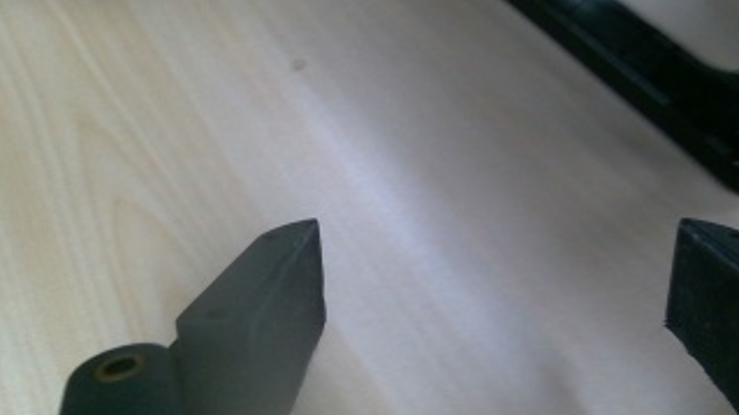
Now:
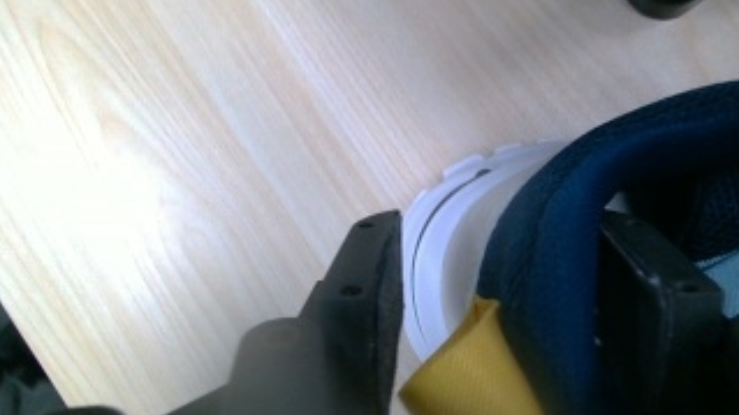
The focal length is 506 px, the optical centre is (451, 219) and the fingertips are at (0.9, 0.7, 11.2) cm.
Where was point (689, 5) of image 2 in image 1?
out of view
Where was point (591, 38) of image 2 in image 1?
[695, 214]
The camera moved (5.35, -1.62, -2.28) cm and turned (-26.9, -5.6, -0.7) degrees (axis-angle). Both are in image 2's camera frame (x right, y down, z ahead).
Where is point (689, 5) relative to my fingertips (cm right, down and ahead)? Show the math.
Same point in image 1: out of view, so can't triangulate
Estimated depth ≈ 15.9 cm
Right of the camera = (x − centre x) × depth / focal length = (689 − 451) × 15.9 / 506 = 7.5 cm
Down from the camera = (y − centre y) × depth / focal length = (5 − 219) × 15.9 / 506 = -6.7 cm
From the fingertips = (right, down, depth) − fingertips = (7.5, -6.7, 15.9) − (0.9, 0.7, 11.2) = (6.6, -7.4, 4.7) cm
Between the fingers? no
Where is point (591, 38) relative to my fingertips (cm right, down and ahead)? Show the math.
Same point in image 1: (695, 214)
Lens distortion: small
With the camera's turn undone = (695, 214) rotated by (26.9, 5.6, 0.7) degrees = (799, -48)
Shift in x = 799 − 591 = 208 px
Pixels from centre = 799 − 451 = 348 px
Depth = (focal length × move right − pixels from centre × move ahead) / shift = (506 × 5.35 − 348 × (-2.28)) / 208 = (2707.1 − (-793.44)) / 208 = 3500.54 / 208 = 16.8 cm
Right of the camera = (x − centre x) × depth / focal length = (591 − 451) × 16.8 / 506 = 4.6 cm
Down from the camera = (y − centre y) × depth / focal length = (38 − 219) × 16.8 / 506 = -6.0 cm
From the fingertips = (right, down, depth) − fingertips = (4.6, -6.0, 16.8) − (0.9, 0.7, 11.2) = (3.7, -6.7, 5.6) cm
Between the fingers? no
